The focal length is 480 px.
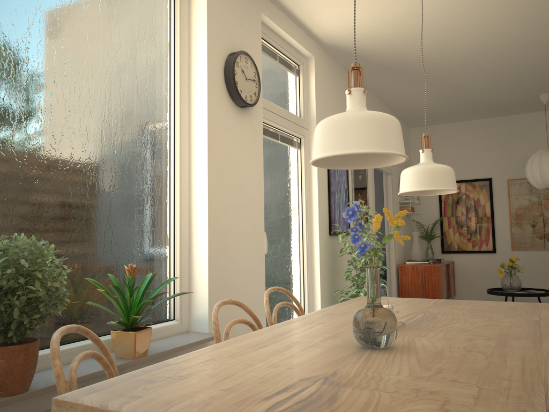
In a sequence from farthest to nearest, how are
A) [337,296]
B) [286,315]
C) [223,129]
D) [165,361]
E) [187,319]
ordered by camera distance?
[337,296], [286,315], [223,129], [187,319], [165,361]

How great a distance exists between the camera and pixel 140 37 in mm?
2639

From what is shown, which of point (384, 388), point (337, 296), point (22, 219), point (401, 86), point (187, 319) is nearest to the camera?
point (384, 388)

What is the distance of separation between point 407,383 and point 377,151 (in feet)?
1.54

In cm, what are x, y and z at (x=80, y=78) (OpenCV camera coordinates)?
(-92, -59, 226)

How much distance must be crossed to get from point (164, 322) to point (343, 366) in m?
1.81

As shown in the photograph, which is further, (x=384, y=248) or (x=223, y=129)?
(x=384, y=248)

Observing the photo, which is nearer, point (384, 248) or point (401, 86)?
point (401, 86)

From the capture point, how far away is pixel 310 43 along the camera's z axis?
4.33m

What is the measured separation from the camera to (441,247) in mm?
7467

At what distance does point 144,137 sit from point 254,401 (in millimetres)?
2039

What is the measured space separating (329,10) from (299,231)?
185cm

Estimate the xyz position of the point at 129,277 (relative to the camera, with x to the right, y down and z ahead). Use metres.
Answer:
(-0.67, 0.35, 2.21)

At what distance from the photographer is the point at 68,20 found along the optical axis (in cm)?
222

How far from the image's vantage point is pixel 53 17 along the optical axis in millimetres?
2154

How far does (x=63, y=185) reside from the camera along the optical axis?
215 cm

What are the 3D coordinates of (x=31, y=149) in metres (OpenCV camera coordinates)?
(-1.03, -0.22, 2.02)

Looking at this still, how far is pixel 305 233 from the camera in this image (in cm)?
422

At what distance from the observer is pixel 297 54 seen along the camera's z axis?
4.26m

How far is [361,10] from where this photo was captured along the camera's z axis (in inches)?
151

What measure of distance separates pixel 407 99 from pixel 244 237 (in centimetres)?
401

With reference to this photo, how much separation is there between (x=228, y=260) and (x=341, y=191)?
2.09 metres
